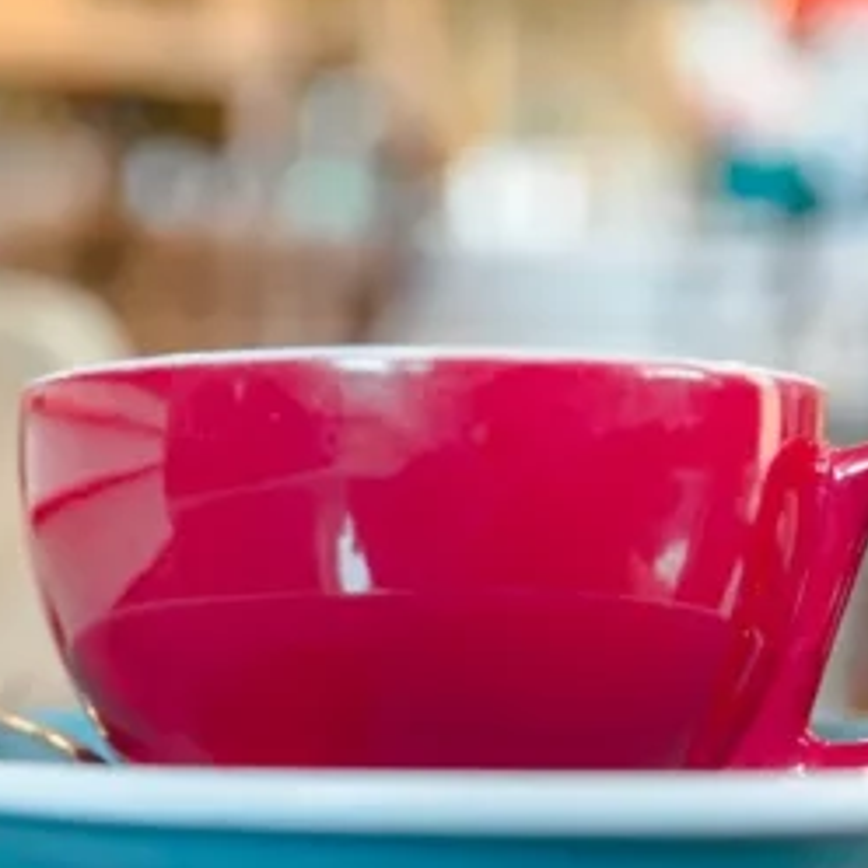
Operator: how far away is the cup rim located at (407, 351) from the camera in this shot
Robot: 0.420 meters
Operator: Longest visible extent of the cup rim located at (407, 351)?
Robot: 0.097 meters
Operator: Of the saucer rim located at (456, 789) and the cup handle, which sits deeper in the scene?
Robot: the cup handle
